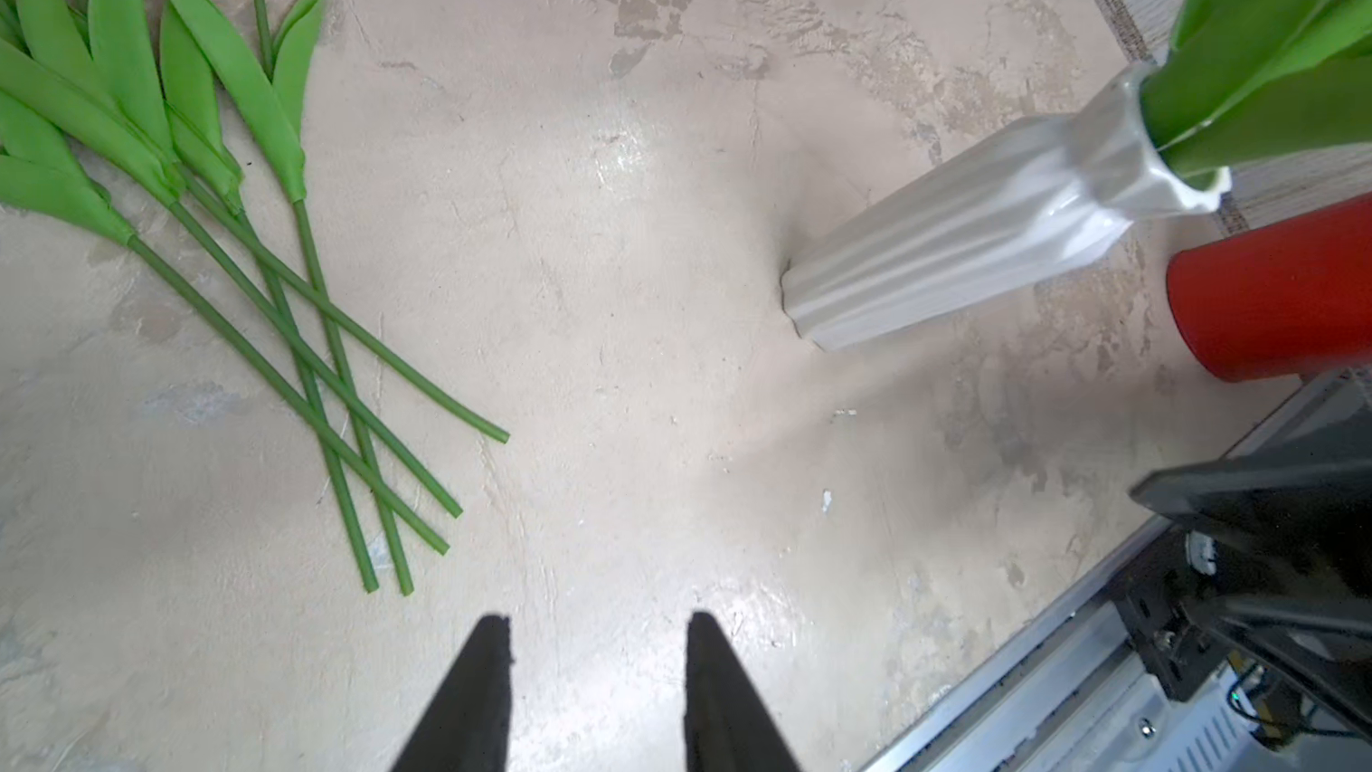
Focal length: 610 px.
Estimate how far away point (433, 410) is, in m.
0.276
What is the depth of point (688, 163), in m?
0.365
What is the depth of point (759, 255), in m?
0.363
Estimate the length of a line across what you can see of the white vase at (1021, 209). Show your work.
Physical size ≈ 17.8 cm
Opposite edges: (792, 320), (1153, 147)
Size in the image = √((1153 - 792)² + (320 - 147)²) = 400 px
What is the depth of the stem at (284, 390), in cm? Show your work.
Physical size ≈ 17.5 cm
Opposite edges: (132, 238), (445, 551)
Size in the image = √((445 - 132)² + (551 - 238)²) = 443 px
Distance = focal length × physical size / size in the image = 610 × 17.5 / 443 = 24.1 cm
